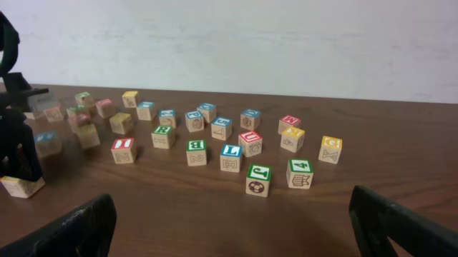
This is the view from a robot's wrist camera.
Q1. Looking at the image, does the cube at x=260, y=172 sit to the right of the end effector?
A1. yes

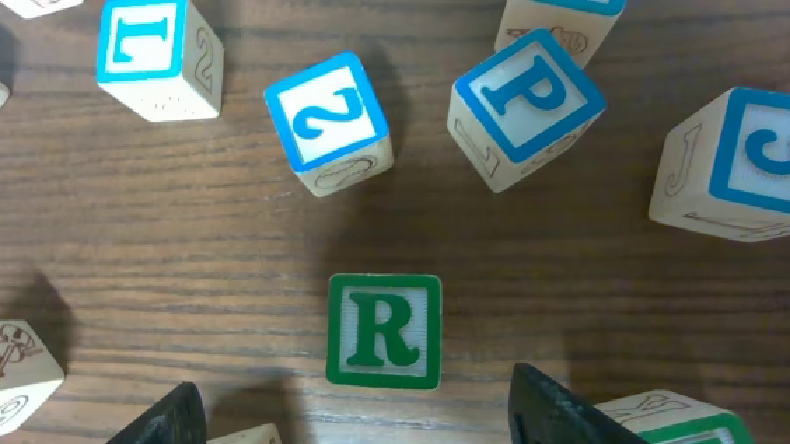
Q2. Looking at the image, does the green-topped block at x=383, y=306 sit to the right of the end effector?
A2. yes

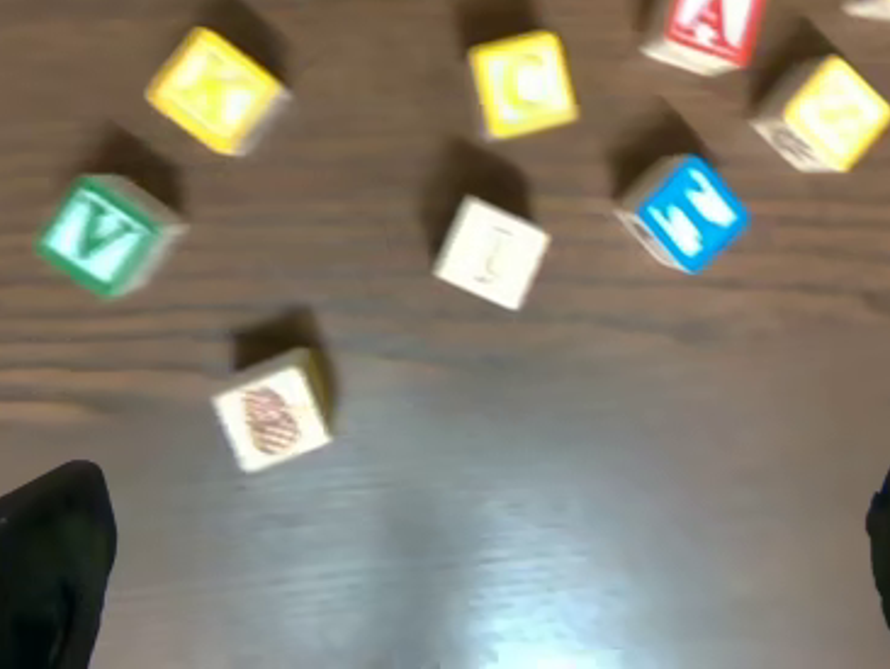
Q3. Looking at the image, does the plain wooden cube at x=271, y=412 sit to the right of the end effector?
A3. no

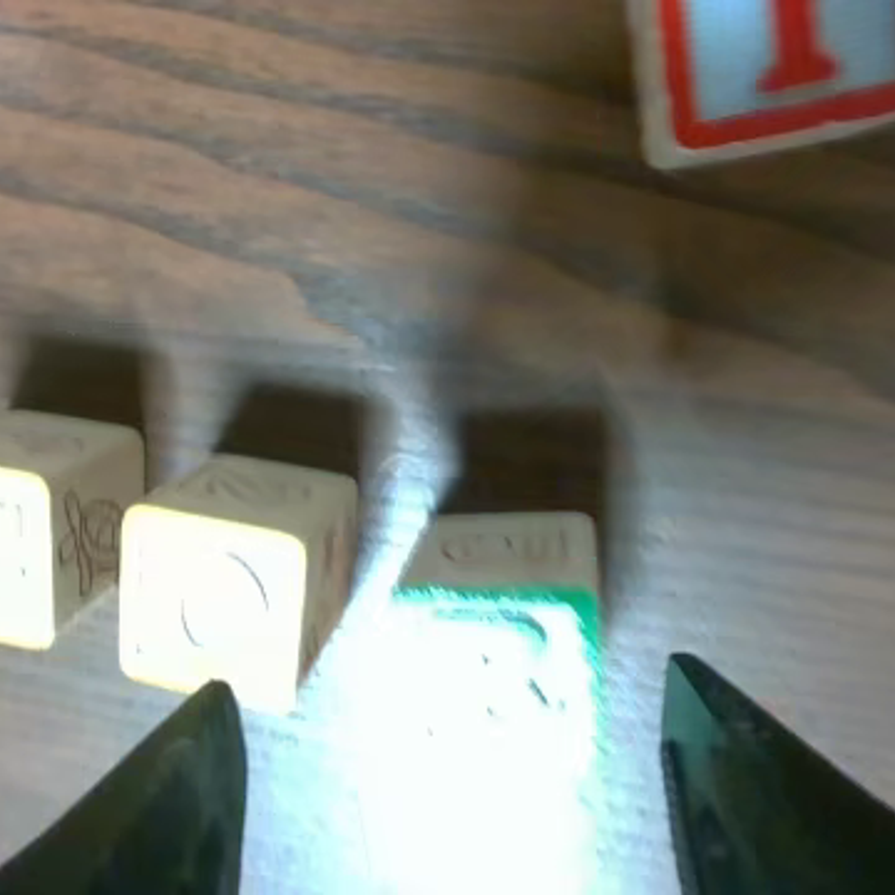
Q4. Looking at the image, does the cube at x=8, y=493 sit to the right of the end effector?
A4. no

